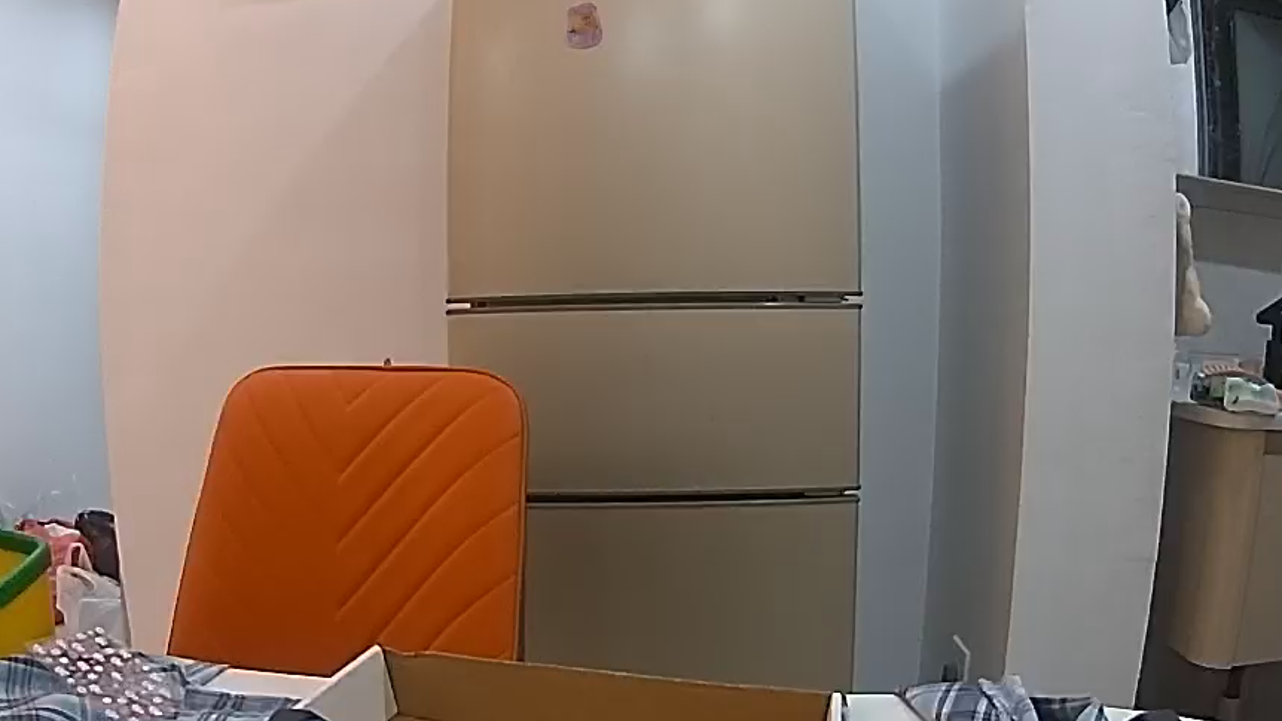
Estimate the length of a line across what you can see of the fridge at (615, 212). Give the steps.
Actual size ≈ 51.1 cm
Edge pixels: (448, 212), (857, 212)
Size in the image = 857 − 448 = 409 px
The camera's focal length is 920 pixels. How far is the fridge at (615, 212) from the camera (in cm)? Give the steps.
Depth = focal length × actual size / size in the image = 920 × 51.1 / 409 = 114.9 cm
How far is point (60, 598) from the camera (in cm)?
207.7
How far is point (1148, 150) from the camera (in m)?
1.172
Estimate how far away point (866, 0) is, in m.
1.544
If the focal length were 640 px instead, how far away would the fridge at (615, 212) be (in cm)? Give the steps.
Depth = focal length × actual size / size in the image = 640 × 51.1 / 409 = 80.0 cm
